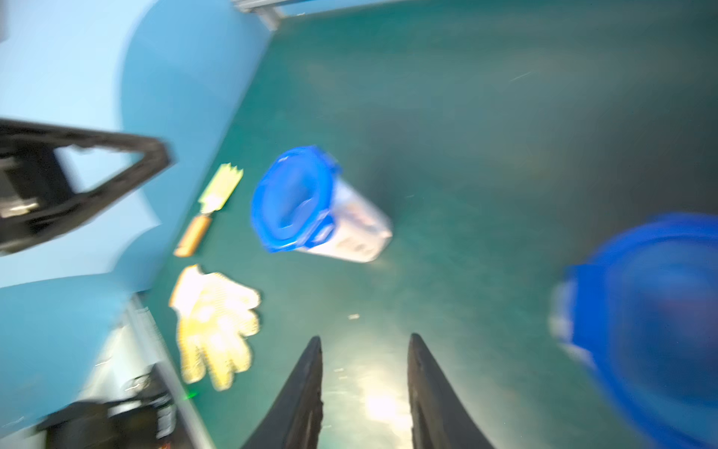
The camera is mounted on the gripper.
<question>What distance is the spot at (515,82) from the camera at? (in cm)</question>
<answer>29.6 centimetres</answer>
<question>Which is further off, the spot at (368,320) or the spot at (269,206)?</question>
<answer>The spot at (368,320)</answer>
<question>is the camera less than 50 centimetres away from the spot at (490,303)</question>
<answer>Yep</answer>
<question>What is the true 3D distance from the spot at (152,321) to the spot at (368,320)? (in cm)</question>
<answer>52.3 centimetres</answer>
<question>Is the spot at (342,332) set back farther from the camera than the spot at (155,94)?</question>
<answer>Nope</answer>
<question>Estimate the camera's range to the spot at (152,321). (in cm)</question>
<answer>53.8 centimetres</answer>
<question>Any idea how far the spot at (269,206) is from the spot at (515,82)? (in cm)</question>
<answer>30.5 centimetres</answer>
